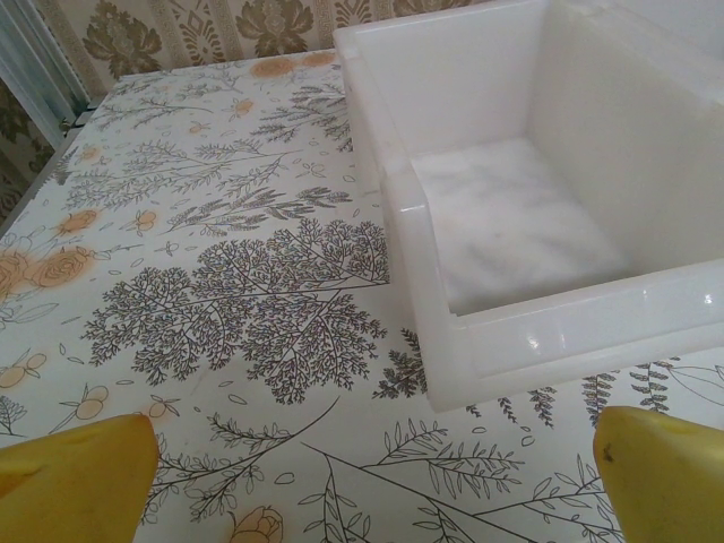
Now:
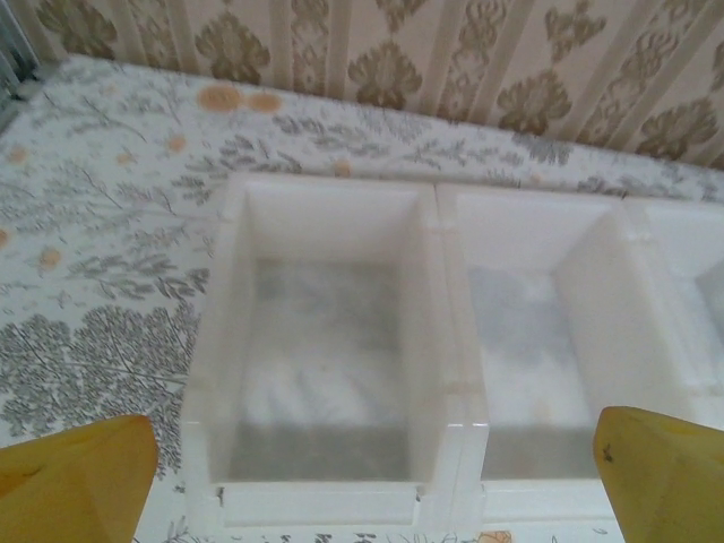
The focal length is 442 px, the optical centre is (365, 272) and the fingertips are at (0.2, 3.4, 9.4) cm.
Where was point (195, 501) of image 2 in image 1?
[436, 341]
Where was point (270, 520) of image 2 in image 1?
[535, 360]
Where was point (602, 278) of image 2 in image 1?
out of view
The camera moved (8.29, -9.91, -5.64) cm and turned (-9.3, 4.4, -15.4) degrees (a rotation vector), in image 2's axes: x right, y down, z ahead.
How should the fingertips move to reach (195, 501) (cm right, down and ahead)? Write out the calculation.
Match in image 1: (436, 341)
Lens distortion: small
Without the rotation = (436, 341) rotated by (9.3, -4.4, 15.4) degrees = (390, 281)
Parallax in y = 281 - 501 = -220 px
Pixels from centre = 281 - 272 = 9 px
Depth = (focal length * move down - pixels from centre * move ahead) / parallax = (442 * (-9.91) - 9 * (-5.64)) / (-220) = (-4380.22 - (-50.76)) / (-220) = -4329.46 / (-220) = 19.7 cm
Right of the camera ≈ -7.7 cm
Down from the camera ≈ 10.4 cm
Offset = (right, down, depth) - fingertips = (-7.7, 10.4, 19.7) - (0.2, 3.4, 9.4) = (-7.9, 7.0, 10.3) cm
If I closed now, would that point be between the fingertips? no
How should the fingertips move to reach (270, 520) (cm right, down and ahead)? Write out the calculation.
Match in image 1: (535, 360)
Lens distortion: small
Without the rotation = (535, 360) rotated by (9.3, -4.4, 15.4) degrees = (475, 322)
Parallax in x = 475 - 270 = 205 px
Pixels from centre = 475 - 365 = 110 px
Depth = (focal length * move right - pixels from centre * move ahead) / parallax = (442 * 8.29 - 110 * (-5.64)) / 205 = (3664.18 - (-620.4)) / 205 = 4284.58 / 205 = 20.9 cm
Right of the camera ≈ -4.5 cm
Down from the camera ≈ 11.9 cm
Offset = (right, down, depth) - fingertips = (-4.5, 11.9, 20.9) - (0.2, 3.4, 9.4) = (-4.7, 8.5, 11.5) cm
If I closed now, would that point be between the fingertips? no
